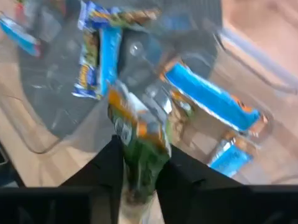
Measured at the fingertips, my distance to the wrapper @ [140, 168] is 26 mm.
